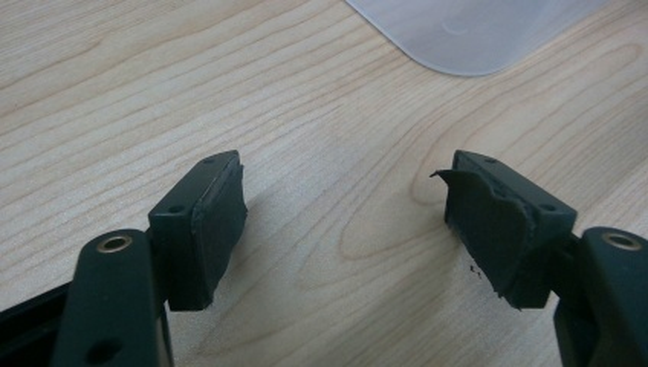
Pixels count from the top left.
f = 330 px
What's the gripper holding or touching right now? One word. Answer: Nothing
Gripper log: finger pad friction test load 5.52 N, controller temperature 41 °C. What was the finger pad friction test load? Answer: 5.52 N
depth from camera for the point located at (476, 31)
I need it in mm. No need to be exact. Answer: Roughly 145 millimetres.
So is point (529, 66) further from the camera than 90 millimetres, would you say? Write 1 for yes and 0 for no. Answer: 1
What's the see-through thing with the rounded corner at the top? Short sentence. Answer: It's a flat, translucent piece that looks like plastic, possibly a lid, and only part of it is in view.
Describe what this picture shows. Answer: A robot gripper's two open dark jaws with worn pads sit over a light wood-grain surface, with part of a translucent item at the top edge.
